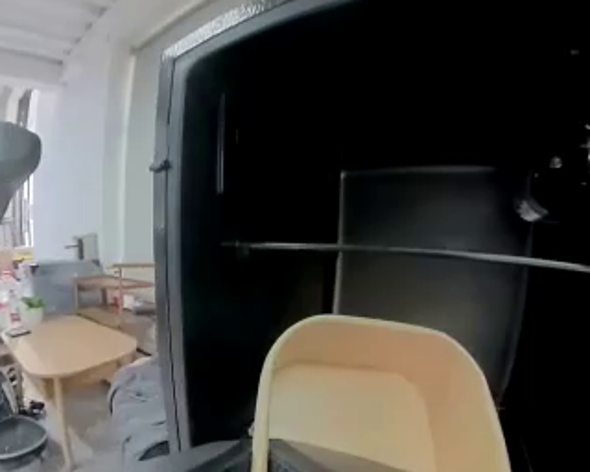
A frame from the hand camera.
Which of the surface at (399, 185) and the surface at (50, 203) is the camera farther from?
surface at (50, 203)
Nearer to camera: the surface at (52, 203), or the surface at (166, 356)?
surface at (166, 356)
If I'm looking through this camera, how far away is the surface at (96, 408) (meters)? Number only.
0.980
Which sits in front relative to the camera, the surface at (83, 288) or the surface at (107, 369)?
surface at (107, 369)
